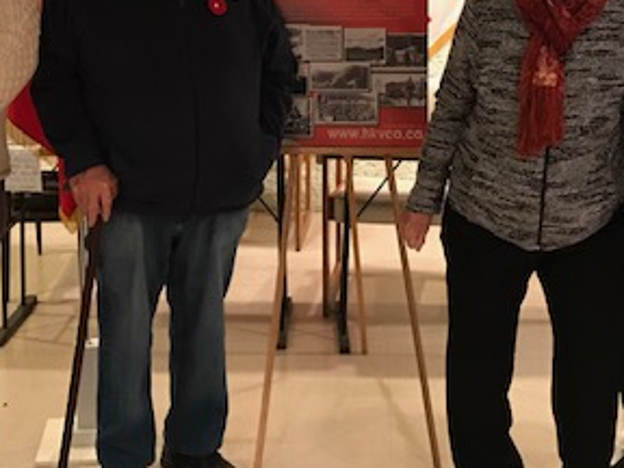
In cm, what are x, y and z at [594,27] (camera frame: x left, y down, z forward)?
(-57, -41, 212)

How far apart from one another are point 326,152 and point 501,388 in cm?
82

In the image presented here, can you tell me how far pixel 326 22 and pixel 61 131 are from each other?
739mm

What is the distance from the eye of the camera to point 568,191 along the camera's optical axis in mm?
2184

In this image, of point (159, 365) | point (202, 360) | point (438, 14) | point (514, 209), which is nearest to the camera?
point (514, 209)

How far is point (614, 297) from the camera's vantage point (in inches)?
91.2

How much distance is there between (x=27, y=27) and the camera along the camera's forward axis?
239 cm

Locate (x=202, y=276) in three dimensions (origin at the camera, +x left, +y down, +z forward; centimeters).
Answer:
(27, 10, 267)

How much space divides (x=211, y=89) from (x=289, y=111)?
13.8 inches

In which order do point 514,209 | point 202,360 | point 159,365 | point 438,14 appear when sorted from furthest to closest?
point 438,14 → point 159,365 → point 202,360 → point 514,209

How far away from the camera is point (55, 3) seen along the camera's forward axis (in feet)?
8.00

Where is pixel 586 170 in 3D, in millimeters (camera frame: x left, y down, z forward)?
(-558, -130, 2185)

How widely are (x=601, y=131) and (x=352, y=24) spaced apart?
2.69 ft

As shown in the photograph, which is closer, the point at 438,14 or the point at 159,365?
the point at 159,365

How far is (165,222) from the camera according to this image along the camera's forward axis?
2.57 m

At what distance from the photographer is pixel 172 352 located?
9.07ft

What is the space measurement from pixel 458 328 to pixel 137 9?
1.00m

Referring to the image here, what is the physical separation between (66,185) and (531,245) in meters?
1.15

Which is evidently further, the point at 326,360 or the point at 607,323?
the point at 326,360

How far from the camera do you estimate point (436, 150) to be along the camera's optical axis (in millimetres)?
2321

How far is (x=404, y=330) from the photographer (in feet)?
13.2

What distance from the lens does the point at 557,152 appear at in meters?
2.16
